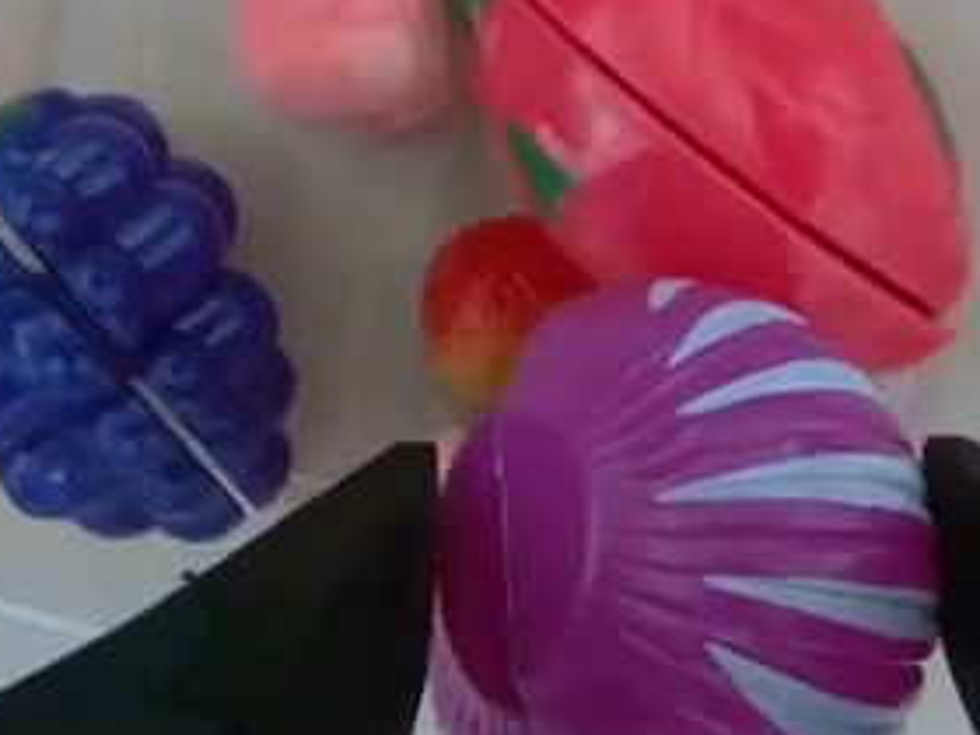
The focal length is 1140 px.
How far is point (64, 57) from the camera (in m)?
0.169
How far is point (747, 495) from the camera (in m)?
0.090
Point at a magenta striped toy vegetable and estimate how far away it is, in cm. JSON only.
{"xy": [684, 575], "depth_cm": 8.8}
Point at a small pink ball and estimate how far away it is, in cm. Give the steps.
Location: (348, 15)
Edges: (232, 15), (442, 15)
Size in the image = 442 - 232 = 210 px
True size ≈ 2.7 cm
Depth = focal length × true size / size in the image = 1140 × 2.7 / 210 = 14.7 cm
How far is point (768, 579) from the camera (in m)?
0.087
